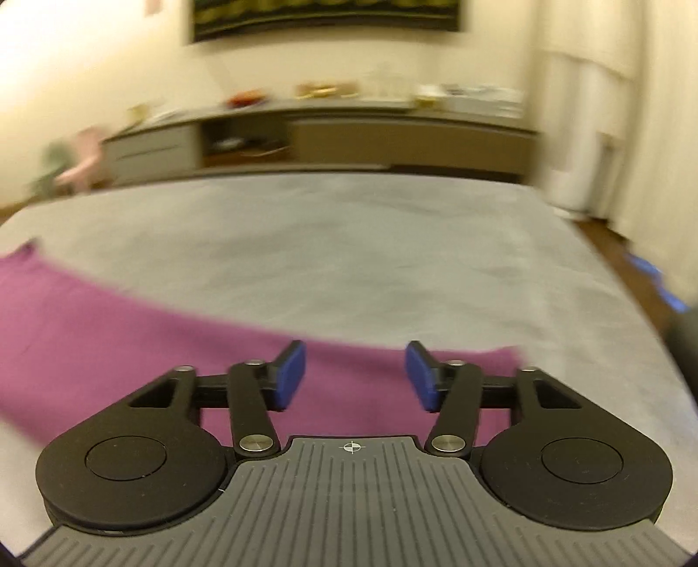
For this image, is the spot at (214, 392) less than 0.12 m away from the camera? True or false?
True.
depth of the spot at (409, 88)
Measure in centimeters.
Depth: 150 cm.
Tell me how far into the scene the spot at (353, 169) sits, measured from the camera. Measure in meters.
It's roughly 1.47 m from the lens.
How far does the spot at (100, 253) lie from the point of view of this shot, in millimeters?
The spot at (100, 253) sits about 318 mm away.
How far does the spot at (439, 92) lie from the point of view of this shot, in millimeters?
I'd estimate 1483 mm.
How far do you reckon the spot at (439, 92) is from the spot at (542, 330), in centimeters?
roughly 167 cm
